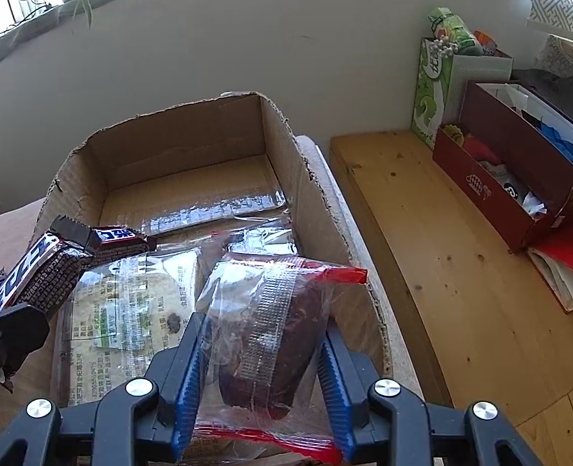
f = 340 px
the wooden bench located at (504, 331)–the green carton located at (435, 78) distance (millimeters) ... 514
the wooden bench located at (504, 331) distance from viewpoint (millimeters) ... 420
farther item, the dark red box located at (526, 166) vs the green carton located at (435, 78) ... green carton
